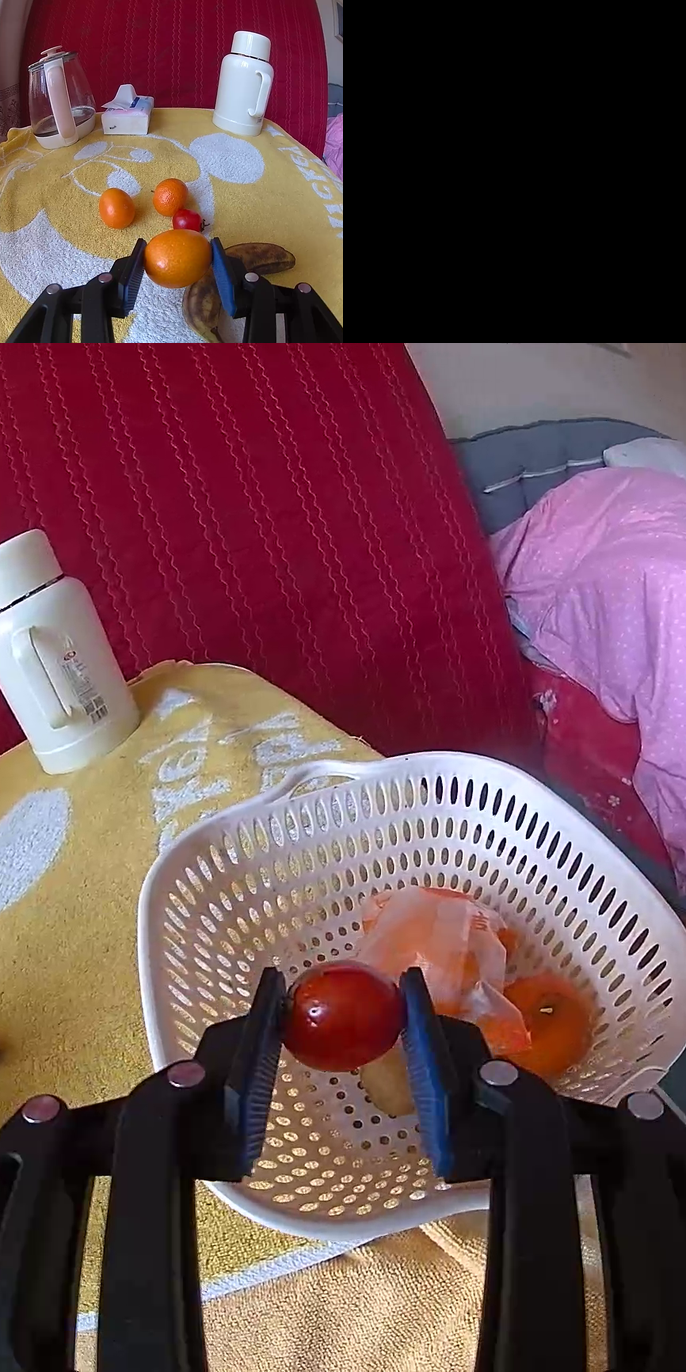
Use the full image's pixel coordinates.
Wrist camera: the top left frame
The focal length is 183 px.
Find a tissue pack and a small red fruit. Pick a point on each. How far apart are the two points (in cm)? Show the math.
Tissue pack: at (127, 116), depth ~ 30.7 cm
Small red fruit: at (186, 220), depth ~ 16.7 cm
Gap across the image ~ 19.9 cm
Depth gap = 30.7 - 16.7 = 14.0 cm
Total distance = sqrt(gap across the image**2 + depth gap**2) = sqrt(19.9**2 + 14.0**2) = 24.3 cm
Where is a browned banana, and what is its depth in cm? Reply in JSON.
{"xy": [262, 256], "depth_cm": 13.7}
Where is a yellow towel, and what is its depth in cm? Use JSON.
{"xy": [46, 252], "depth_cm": 14.5}
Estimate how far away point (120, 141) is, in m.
0.31
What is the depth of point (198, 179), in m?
0.24
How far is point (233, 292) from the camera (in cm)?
6.8
